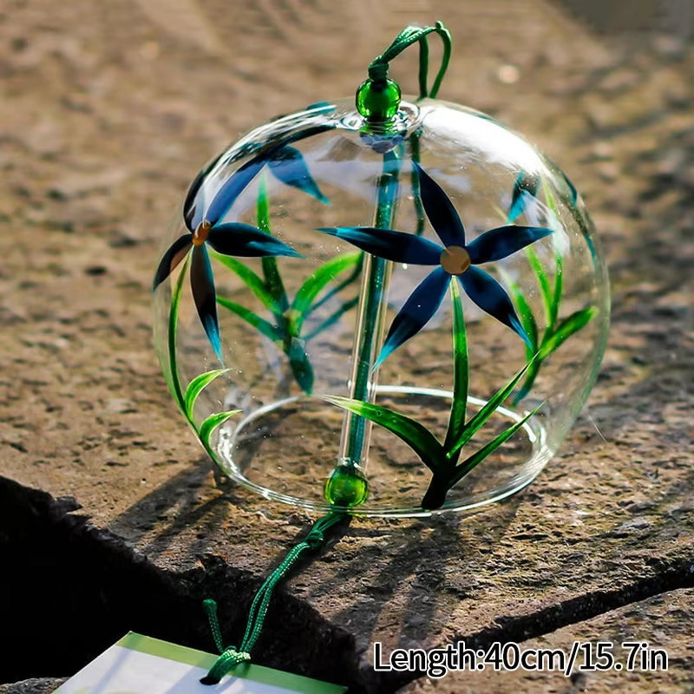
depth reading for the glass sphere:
31.0 centimeters
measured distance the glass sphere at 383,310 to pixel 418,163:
2.8 centimeters
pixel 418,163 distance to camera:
29.8 centimeters
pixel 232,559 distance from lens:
30.2 centimeters
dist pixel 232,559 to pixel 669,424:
9.6 centimeters
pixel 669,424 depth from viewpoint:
34.7 centimeters
